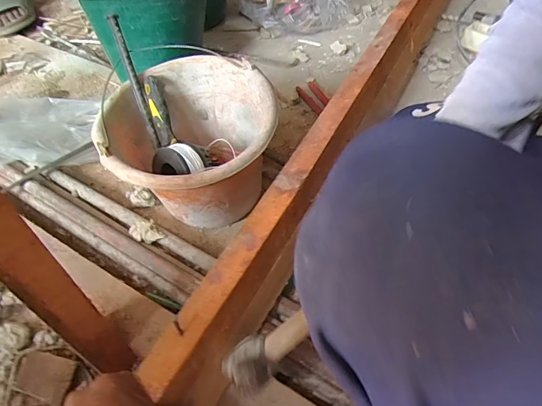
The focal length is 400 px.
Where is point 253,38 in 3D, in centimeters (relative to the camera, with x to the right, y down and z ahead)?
(-4.3, -40.8, 98.4)

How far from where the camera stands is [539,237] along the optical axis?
0.399ft

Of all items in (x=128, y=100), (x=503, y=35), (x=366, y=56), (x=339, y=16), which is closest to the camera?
(x=503, y=35)

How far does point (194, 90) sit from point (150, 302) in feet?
1.07

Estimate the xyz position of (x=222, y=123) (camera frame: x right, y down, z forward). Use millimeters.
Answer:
(-81, -131, 658)

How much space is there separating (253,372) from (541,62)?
33.5 cm

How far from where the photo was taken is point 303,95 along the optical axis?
820 millimetres

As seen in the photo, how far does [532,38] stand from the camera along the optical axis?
0.32 m

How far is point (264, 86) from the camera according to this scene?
1.737 feet

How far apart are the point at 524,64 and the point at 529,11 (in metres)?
0.05

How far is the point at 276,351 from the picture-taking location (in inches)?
12.99

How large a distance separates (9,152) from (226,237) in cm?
37.0

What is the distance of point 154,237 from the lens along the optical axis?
1.855ft

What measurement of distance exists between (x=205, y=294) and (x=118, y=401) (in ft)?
0.38

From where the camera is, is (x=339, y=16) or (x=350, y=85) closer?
(x=350, y=85)

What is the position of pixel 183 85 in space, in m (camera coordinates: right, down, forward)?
(-0.135, -0.181, 0.614)

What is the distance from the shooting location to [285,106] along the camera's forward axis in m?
0.80

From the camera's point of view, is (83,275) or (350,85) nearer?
(83,275)

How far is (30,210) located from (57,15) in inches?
26.01

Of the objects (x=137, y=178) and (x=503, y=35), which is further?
(x=137, y=178)

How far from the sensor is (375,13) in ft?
3.44

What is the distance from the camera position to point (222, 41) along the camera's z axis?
3.161ft

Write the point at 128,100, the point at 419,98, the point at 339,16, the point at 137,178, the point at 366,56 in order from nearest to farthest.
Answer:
the point at 137,178, the point at 128,100, the point at 366,56, the point at 419,98, the point at 339,16
